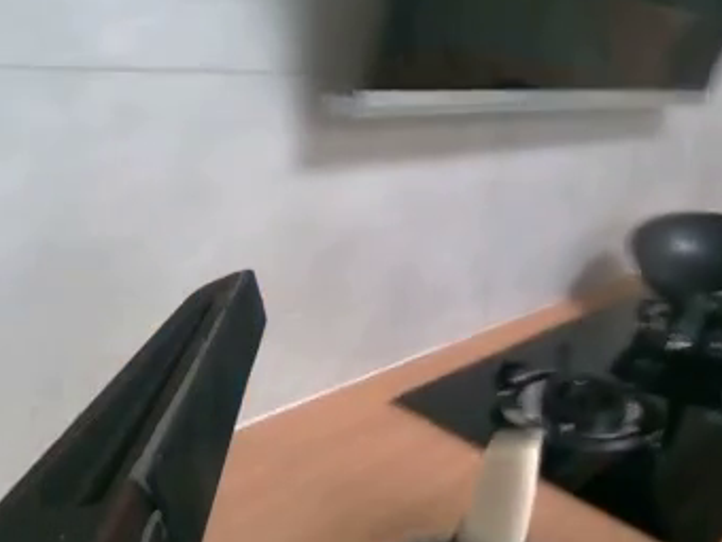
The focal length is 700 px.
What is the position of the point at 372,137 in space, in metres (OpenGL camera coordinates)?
(0.019, 0.166, -0.875)

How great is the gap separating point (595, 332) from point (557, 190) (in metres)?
0.253

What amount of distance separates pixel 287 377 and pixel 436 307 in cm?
28.4

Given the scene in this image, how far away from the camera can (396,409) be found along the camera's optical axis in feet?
2.953

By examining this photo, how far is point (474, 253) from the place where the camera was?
1.062 m

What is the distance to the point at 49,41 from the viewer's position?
61.9cm

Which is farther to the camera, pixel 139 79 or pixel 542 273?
pixel 542 273

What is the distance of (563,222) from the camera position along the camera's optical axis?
118.8cm

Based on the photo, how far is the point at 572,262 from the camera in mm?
1248

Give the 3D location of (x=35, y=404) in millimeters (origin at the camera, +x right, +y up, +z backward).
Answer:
(-304, -128, -695)

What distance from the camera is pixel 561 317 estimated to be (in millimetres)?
1205

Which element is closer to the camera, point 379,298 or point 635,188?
point 379,298

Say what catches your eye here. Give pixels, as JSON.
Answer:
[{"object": "black pan", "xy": [712, 253]}]

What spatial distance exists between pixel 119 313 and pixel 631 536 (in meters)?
0.566

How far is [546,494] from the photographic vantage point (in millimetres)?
714

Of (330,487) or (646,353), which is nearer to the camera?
(330,487)

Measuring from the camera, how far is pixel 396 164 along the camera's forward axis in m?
0.916

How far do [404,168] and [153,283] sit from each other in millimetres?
357
